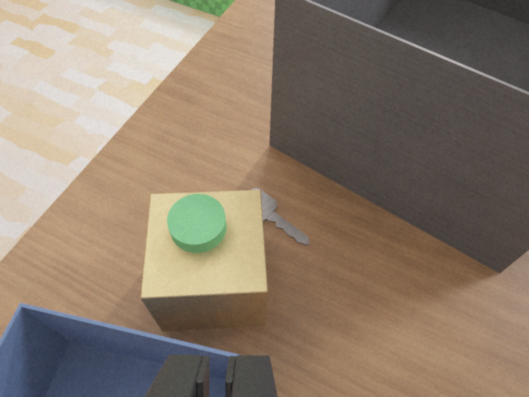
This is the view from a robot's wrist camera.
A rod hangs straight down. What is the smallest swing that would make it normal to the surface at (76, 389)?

0°

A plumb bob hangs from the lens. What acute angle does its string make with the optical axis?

32°

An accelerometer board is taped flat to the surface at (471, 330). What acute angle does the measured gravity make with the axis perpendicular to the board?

0°

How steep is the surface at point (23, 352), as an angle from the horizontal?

90°

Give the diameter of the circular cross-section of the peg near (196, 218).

3 cm

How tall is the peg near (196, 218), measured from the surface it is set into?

1 cm

